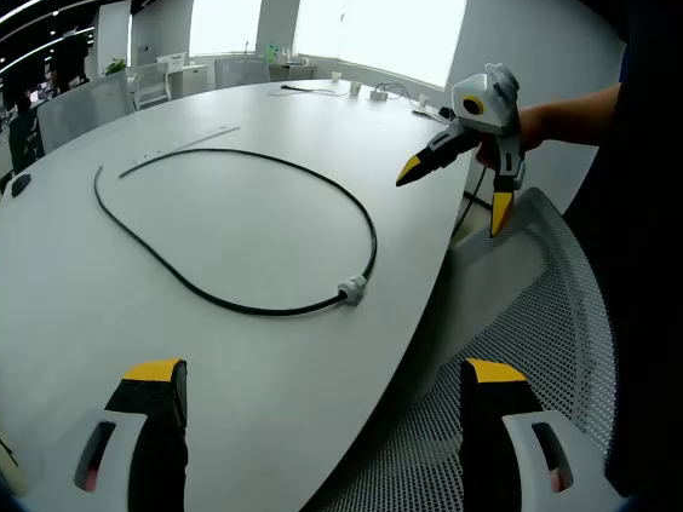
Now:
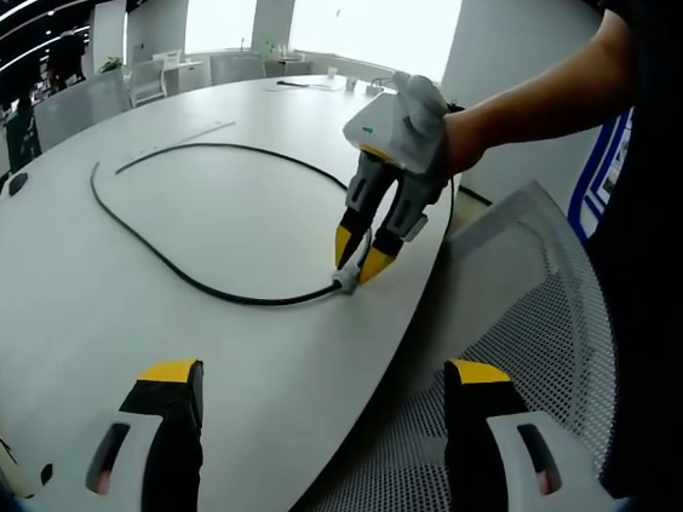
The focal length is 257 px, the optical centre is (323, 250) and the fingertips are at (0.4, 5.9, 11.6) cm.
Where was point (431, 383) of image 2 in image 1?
[433, 389]
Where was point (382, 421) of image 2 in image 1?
[384, 428]
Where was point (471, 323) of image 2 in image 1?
[474, 333]
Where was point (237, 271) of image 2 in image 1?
[240, 281]
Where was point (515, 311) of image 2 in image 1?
[518, 320]
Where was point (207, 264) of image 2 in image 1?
[210, 273]
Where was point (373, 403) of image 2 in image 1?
[378, 411]
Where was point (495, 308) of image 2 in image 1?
[497, 317]
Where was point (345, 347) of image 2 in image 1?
[349, 357]
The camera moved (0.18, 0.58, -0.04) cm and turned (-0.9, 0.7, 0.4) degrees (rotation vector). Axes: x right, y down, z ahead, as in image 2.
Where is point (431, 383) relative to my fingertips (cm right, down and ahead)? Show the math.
In image 1: (433, 389)
Lens distortion: too large to triangulate
Estimated depth: about 19.7 cm
Right of the camera: about 9.9 cm
Down from the camera: about 12.2 cm
From the fingertips = (right, down, depth) - fingertips = (9.9, 12.2, 19.7) - (0.4, 5.9, 11.6) = (9.5, 6.3, 8.1) cm
Would closing now pinch that exact spot? no
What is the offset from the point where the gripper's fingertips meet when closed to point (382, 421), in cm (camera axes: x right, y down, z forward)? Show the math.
In image 1: (384, 428)
Lens distortion: too large to triangulate
Estimated depth: about 18.4 cm
Right of the camera: about 5.1 cm
Down from the camera: about 15.1 cm
From the fingertips = (right, down, depth) - fingertips = (5.1, 15.1, 18.4) - (0.4, 5.9, 11.6) = (4.7, 9.2, 6.8) cm
Would closing now pinch that exact spot? no
